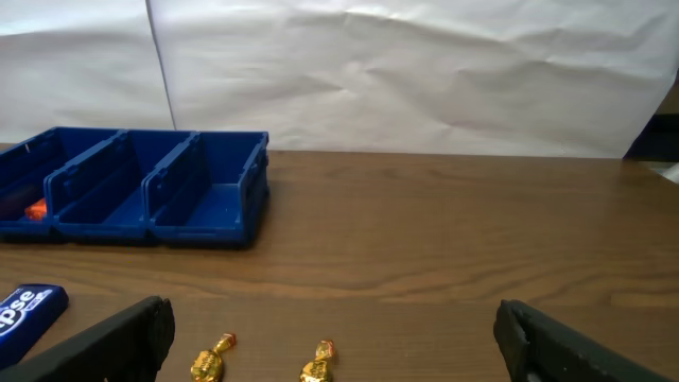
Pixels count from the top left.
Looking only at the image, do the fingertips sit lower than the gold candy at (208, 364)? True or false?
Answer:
False.
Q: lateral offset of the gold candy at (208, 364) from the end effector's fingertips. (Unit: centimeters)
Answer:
Left: 9.8 centimeters.
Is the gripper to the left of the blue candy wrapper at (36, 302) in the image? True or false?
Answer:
False.
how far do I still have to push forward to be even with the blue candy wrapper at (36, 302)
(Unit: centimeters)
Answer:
Approximately 12.8 centimeters.
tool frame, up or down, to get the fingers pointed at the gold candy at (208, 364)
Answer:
Down.
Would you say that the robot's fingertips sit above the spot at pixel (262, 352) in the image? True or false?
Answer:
True.
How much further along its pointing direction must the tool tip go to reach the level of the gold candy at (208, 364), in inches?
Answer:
Approximately 3.6 inches.
